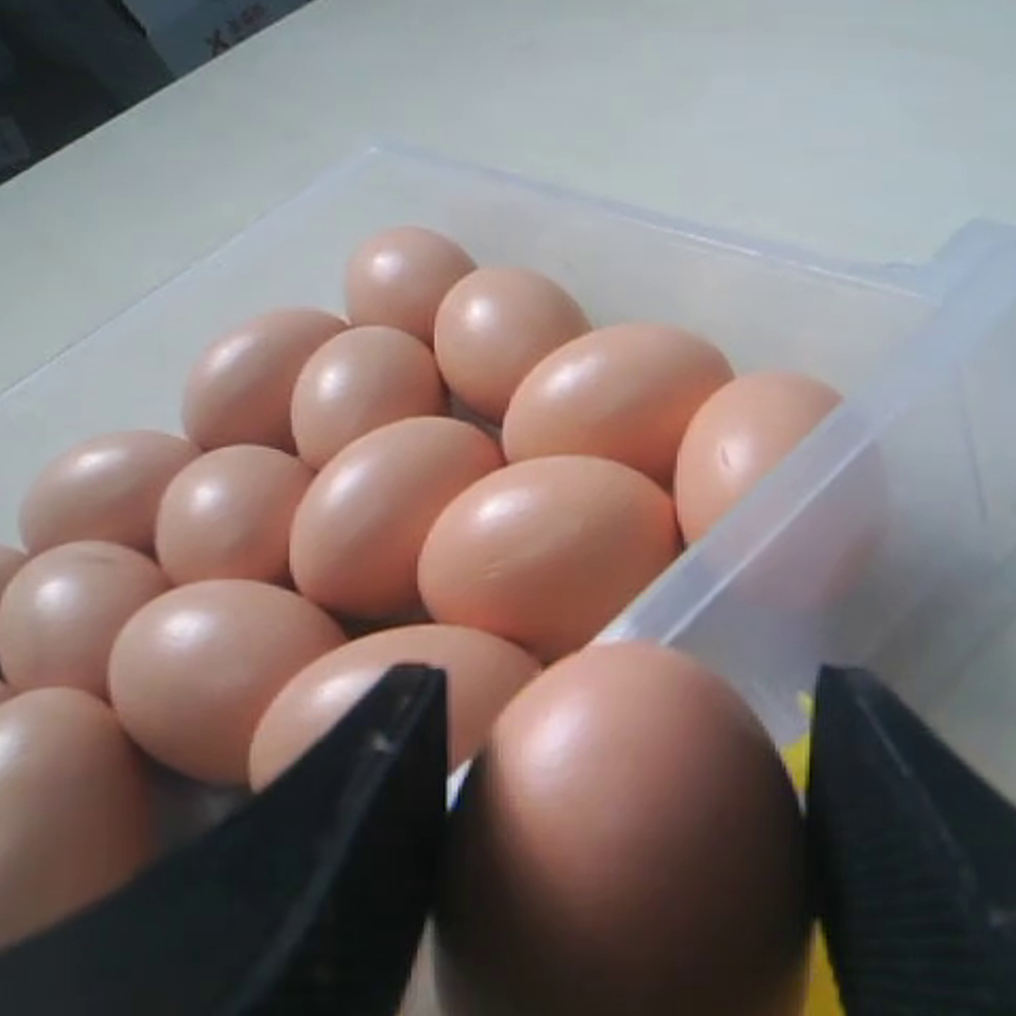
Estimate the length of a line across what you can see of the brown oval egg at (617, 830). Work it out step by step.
Physical size ≈ 3.6 cm
Edges: (446, 830), (801, 830)
Size in the image = 801 - 446 = 355 px
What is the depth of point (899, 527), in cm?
19.8
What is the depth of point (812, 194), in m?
0.37
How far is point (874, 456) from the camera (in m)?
0.18
